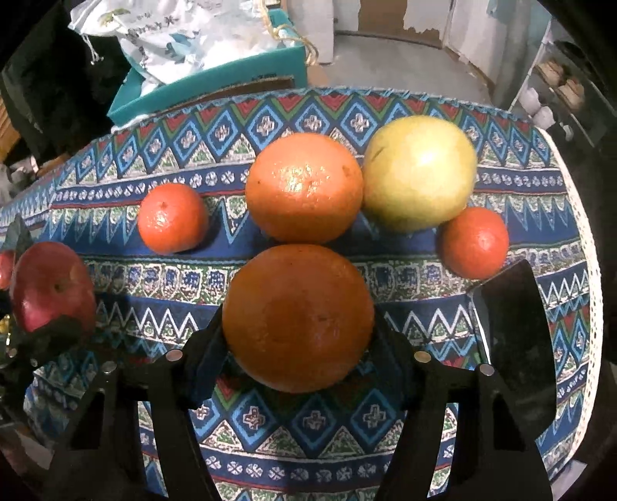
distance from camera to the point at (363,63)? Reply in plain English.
The point at (363,63) is at a depth of 0.803 m.

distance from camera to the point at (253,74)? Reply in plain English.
The point at (253,74) is at a depth of 0.286 m.

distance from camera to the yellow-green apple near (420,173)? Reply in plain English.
The yellow-green apple near (420,173) is at a depth of 0.103 m.

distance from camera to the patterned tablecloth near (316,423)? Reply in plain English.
The patterned tablecloth near (316,423) is at a depth of 0.115 m.

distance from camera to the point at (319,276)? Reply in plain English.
The point at (319,276) is at a depth of 0.088 m.

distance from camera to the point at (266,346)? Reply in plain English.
The point at (266,346) is at a depth of 0.081 m.

